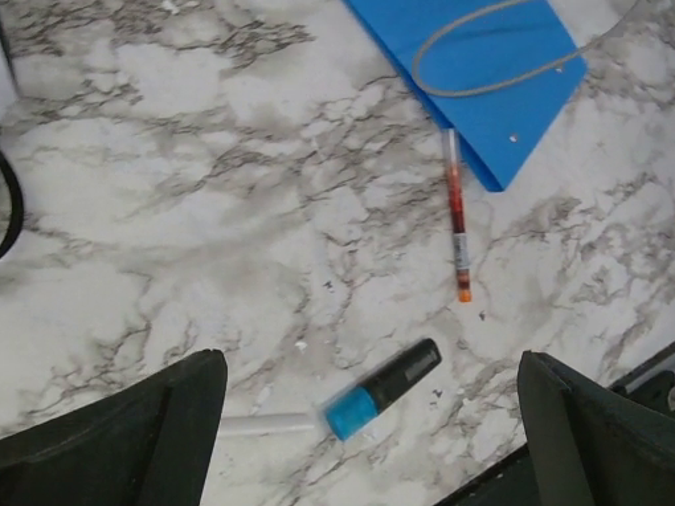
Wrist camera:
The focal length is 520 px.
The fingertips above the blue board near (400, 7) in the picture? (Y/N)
N
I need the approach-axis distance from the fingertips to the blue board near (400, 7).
32.9 centimetres
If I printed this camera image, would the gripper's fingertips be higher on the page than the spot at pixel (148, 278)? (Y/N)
N
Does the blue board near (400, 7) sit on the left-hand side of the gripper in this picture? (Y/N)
N
